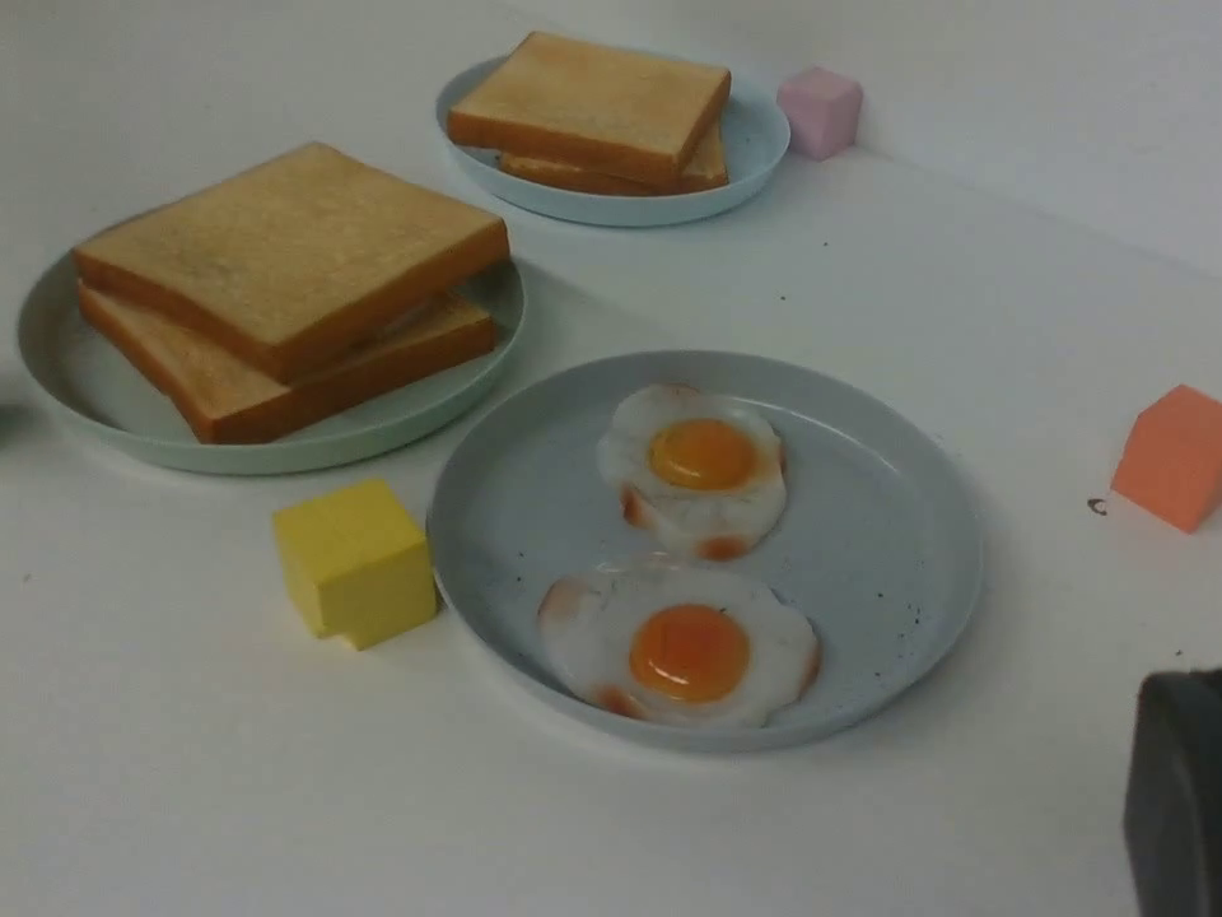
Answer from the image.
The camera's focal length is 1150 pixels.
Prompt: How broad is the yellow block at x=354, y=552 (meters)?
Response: Around 0.046 meters, I'd say.

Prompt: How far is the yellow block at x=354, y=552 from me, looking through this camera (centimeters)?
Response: The depth is 33.9 centimeters.

